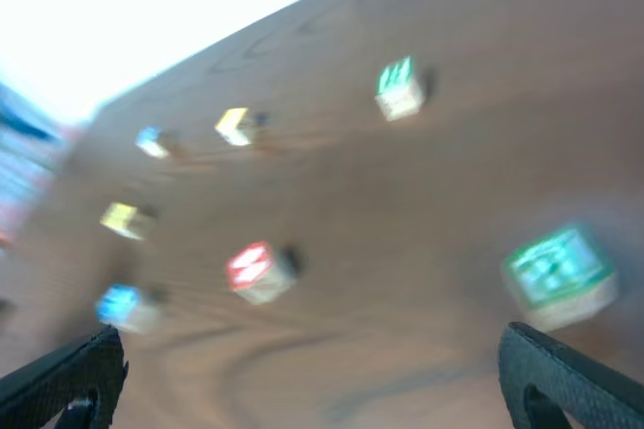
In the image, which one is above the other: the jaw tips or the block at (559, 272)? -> In the image, the block at (559, 272) is above the jaw tips.
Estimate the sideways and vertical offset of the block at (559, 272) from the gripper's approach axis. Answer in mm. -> It's 113 millimetres right and 24 millimetres down in the gripper's frame.
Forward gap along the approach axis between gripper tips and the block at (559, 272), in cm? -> The block at (559, 272): 7.4 centimetres.
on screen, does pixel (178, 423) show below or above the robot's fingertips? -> Pixel (178, 423) appears below the robot's fingertips in the camera image.
